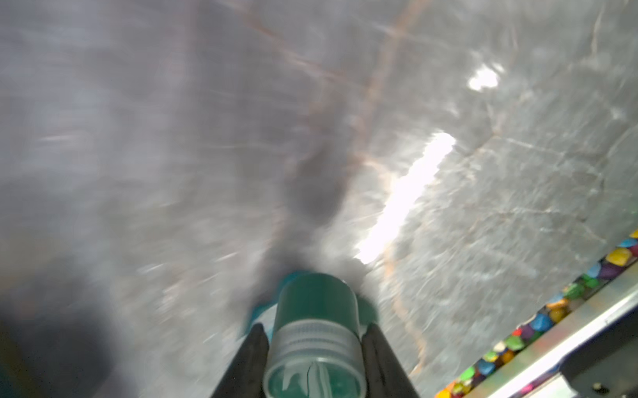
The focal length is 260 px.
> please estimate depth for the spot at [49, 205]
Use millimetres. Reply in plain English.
From the viewpoint of this photo, the spot at [49, 205] is 155 mm away.
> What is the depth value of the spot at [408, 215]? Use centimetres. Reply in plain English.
The depth of the spot at [408, 215] is 13.7 cm.
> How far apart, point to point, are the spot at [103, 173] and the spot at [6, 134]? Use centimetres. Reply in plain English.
The distance of the spot at [103, 173] from the spot at [6, 134] is about 5.5 cm.
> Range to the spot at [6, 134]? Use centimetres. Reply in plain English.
The distance between the lens and the spot at [6, 134] is 13.8 cm.
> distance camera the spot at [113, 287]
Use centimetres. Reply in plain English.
In camera coordinates, the spot at [113, 287] has a depth of 17.9 cm.
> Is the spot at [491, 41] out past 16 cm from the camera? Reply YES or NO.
NO
